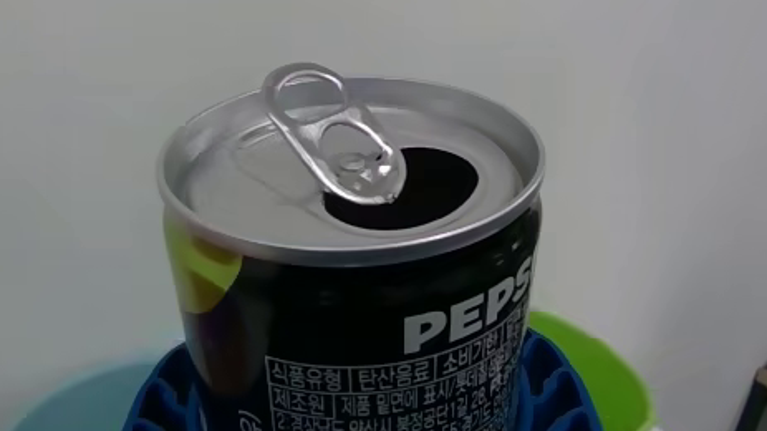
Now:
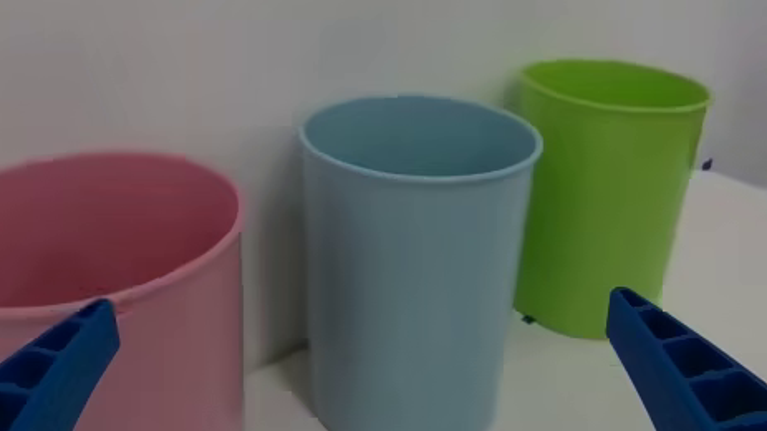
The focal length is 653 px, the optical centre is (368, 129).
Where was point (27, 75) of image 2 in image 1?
out of view
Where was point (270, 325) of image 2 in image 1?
out of view
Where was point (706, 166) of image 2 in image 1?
hidden
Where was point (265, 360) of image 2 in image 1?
out of view
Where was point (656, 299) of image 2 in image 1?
out of view
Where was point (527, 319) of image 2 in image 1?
out of view
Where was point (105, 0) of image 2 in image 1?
out of view
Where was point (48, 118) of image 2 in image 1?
out of view
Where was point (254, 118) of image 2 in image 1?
out of view
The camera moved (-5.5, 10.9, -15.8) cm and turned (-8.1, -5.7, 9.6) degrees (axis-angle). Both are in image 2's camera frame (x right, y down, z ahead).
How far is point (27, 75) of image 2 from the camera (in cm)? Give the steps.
In image 1: out of view, so can't triangulate
Depth: about 37.0 cm
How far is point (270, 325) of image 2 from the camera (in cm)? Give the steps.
In image 1: out of view, so can't triangulate
Depth: about 54.9 cm
